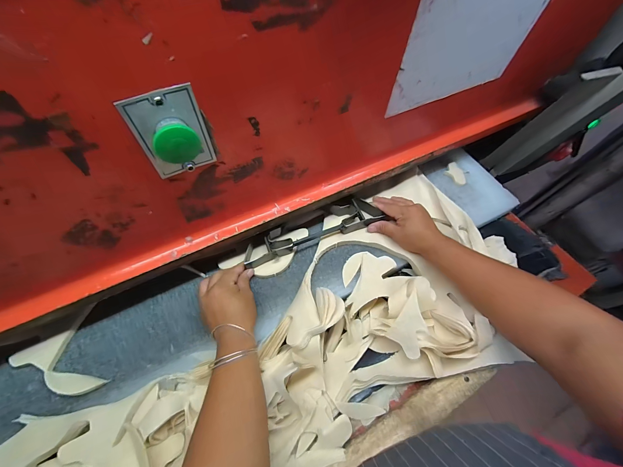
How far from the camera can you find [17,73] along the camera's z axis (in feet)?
0.57

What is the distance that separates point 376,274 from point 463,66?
0.34m

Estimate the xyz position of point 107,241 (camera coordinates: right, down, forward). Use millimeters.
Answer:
(-245, 10, 326)

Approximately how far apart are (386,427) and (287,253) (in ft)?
0.94

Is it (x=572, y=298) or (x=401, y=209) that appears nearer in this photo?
(x=572, y=298)

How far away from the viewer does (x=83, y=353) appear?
15.54 inches

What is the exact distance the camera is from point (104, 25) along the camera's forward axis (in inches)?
7.00

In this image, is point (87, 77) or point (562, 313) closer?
point (87, 77)

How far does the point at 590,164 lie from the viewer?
1409 mm

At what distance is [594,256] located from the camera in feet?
5.39

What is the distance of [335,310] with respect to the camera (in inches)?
15.73

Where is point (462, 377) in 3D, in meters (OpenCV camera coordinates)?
(0.217, 0.208, 0.391)

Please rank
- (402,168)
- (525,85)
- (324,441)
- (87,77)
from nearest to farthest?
(87,77)
(324,441)
(402,168)
(525,85)

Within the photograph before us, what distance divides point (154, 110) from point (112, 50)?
4.8cm

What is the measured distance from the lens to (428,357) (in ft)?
1.28

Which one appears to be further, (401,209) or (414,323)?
(401,209)

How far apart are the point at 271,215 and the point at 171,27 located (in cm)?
26.2

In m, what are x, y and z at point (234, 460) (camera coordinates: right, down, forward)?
(-0.079, 0.234, 0.280)

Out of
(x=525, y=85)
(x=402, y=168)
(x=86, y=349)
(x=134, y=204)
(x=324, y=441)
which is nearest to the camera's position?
(x=134, y=204)

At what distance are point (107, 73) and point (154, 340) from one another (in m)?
0.36

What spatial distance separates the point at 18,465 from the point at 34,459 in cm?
1.4

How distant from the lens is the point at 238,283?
419mm

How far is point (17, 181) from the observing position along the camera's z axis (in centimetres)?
23.1
